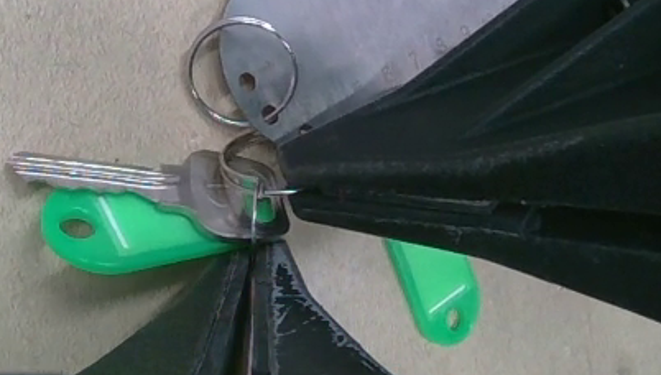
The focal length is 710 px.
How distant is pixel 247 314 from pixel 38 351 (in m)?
0.046

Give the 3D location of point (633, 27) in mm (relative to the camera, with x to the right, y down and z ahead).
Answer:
(51, -27, 119)

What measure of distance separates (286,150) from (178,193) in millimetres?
23

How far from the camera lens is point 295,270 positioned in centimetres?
12.2

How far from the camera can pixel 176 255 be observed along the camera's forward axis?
0.441ft

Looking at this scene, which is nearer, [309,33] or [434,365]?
[309,33]

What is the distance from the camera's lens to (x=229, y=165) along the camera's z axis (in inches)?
5.83

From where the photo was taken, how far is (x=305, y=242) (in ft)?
0.534

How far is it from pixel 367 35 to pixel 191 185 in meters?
0.063

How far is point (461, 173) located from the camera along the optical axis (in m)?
0.114

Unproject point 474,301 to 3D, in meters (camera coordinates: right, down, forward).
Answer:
(0.038, 0.030, 0.193)

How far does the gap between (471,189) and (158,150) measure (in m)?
0.064

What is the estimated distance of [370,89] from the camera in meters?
0.174

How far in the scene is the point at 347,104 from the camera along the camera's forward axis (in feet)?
0.559

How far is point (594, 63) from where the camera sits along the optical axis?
12.0 centimetres

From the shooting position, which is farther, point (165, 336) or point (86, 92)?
point (86, 92)

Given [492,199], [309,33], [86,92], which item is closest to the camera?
[492,199]

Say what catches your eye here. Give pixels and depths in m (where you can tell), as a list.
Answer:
- keyring [295, 63]
- keys [112, 176]: 0.131 m
